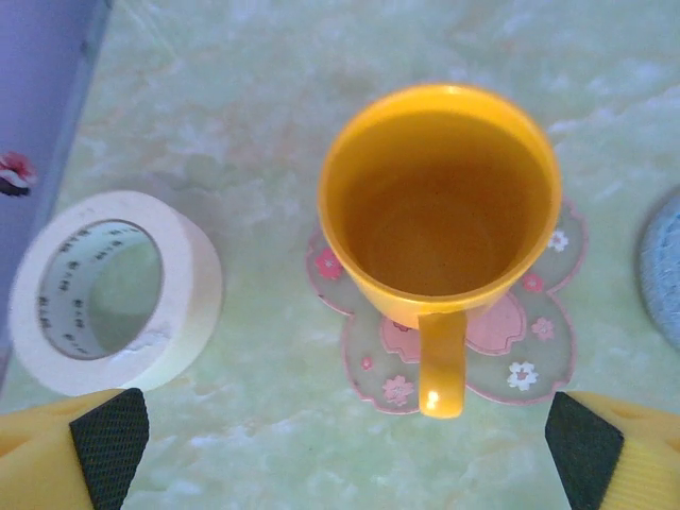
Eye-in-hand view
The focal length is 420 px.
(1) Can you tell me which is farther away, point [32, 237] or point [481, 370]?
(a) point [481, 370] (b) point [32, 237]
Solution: (b)
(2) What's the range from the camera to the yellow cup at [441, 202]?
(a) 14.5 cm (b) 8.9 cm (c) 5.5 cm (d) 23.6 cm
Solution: (d)
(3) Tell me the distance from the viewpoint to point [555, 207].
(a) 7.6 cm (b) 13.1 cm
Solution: (b)
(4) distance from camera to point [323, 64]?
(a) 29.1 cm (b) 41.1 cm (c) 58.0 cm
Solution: (a)
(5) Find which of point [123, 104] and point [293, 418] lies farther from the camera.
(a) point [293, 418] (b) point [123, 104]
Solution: (b)
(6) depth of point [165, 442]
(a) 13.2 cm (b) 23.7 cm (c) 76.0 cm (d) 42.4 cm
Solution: (b)
